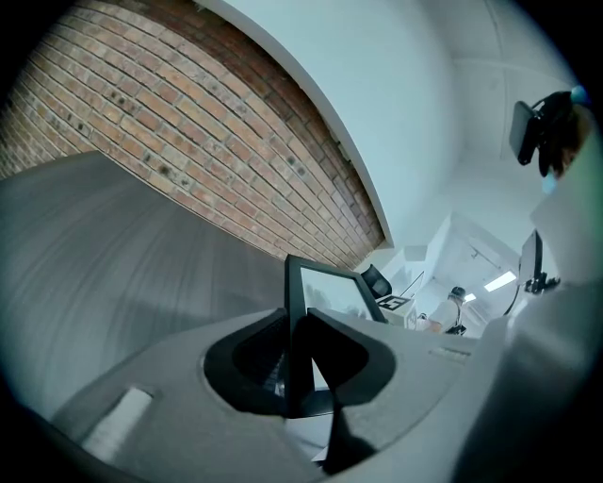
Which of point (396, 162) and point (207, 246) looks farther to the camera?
point (396, 162)

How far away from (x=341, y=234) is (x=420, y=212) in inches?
33.53

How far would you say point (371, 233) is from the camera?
3.806 feet

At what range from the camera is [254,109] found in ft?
1.39

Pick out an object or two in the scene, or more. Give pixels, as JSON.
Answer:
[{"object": "brick wall", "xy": [187, 124]}]

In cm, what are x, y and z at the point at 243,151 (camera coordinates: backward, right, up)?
(-49.7, -22.9, 35.7)

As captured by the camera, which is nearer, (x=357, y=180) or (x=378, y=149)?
(x=378, y=149)

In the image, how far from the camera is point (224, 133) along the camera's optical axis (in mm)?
431

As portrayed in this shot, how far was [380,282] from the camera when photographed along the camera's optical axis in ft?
3.56

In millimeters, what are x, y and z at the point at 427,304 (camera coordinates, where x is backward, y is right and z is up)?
(-3420, 4037, -2050)

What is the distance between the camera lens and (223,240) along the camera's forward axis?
0.57 m

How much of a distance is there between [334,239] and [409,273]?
1.62 meters

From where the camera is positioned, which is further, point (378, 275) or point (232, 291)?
point (378, 275)

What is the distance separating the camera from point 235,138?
0.46 metres

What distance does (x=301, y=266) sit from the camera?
0.470 ft

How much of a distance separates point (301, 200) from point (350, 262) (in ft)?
2.69

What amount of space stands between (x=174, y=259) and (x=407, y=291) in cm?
289.9

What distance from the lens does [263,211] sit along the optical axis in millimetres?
676
